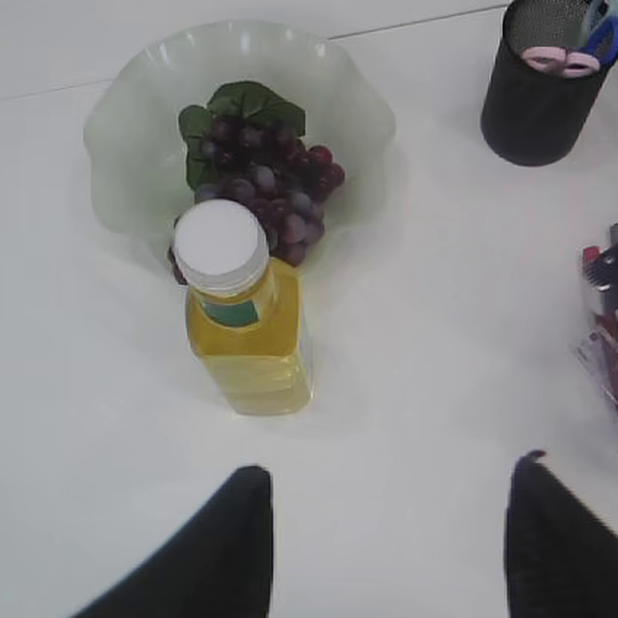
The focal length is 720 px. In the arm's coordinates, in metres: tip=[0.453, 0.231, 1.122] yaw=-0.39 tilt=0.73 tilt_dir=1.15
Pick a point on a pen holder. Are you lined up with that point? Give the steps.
Pen holder: at (536, 104)
Going straight down, the gripper lands at: (364, 579)
Error right in the picture: about 0.114 m
Error up in the picture: about 0.313 m
Picture right, in the arm's axes = (cos(yaw), sin(yaw)) = (cos(-0.39), sin(-0.39)) = (0.925, -0.380)
Picture up, in the arm's axes = (-sin(yaw), cos(yaw)) = (0.380, 0.925)
Move = error right * picture right + error up * picture up = 0.114 * (0.925, -0.380) + 0.313 * (0.380, 0.925) = (0.224, 0.246) m
New position = tip + move = (0.453, 0.231) + (0.224, 0.246) = (0.677, 0.477) m
Distance to move = sqrt(0.224^2 + 0.246^2) = 0.333 m
Lined up (within 0.02 m)? 0.333 >= 0.02, so no
